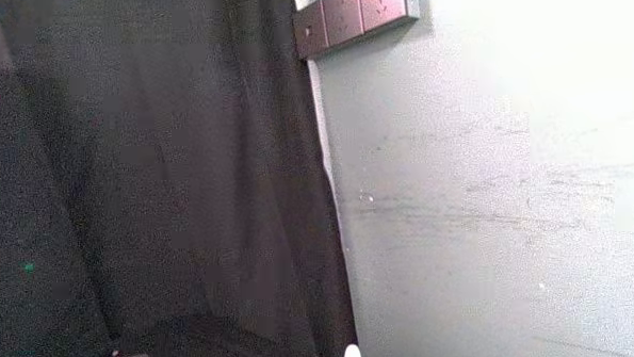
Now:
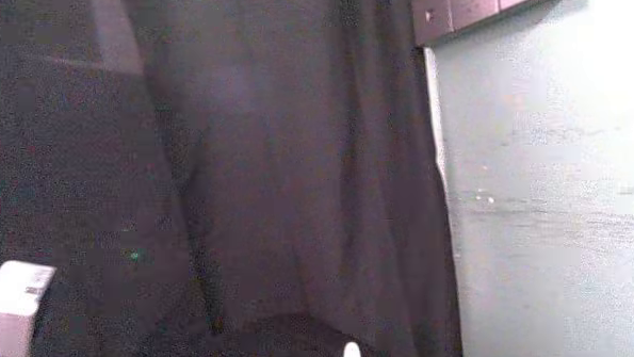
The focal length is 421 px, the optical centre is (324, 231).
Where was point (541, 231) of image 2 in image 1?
[412, 225]
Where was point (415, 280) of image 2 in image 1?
[309, 275]
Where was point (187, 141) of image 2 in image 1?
[72, 146]
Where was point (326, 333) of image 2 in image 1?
[226, 329]
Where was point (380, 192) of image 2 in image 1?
[273, 193]
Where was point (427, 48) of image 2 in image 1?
[310, 61]
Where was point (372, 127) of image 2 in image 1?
[262, 132]
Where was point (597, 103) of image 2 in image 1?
[446, 113]
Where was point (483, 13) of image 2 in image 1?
[351, 32]
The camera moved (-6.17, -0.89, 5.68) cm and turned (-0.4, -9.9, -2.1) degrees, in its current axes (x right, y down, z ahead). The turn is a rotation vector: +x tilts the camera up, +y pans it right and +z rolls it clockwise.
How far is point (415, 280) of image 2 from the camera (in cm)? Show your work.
In image 1: (309, 275)
Lens distortion: small
Corrected for the turn = (309, 275) rotated by (0.4, 9.9, 2.1) degrees = (381, 273)
Shift in x = 381 - 415 = -34 px
Pixels from centre = 381 - 324 = 57 px
Depth = (focal length * move right - pixels from centre * move ahead) / shift = (421 * (-6.17) - 57 * 5.68) / (-34) = (-2597.57 - 323.76) / (-34) = -2921.33 / (-34) = 85.9 cm
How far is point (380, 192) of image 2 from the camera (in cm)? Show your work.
In image 1: (273, 193)
Lens distortion: small
Corrected for the turn = (273, 193) rotated by (0.4, 9.9, 2.1) degrees = (347, 190)
Shift in x = 347 - 380 = -33 px
Pixels from centre = 347 - 324 = 23 px
Depth = (focal length * move right - pixels from centre * move ahead) / shift = (421 * (-6.17) - 23 * 5.68) / (-33) = (-2597.57 - 130.64) / (-33) = -2728.21 / (-33) = 82.7 cm
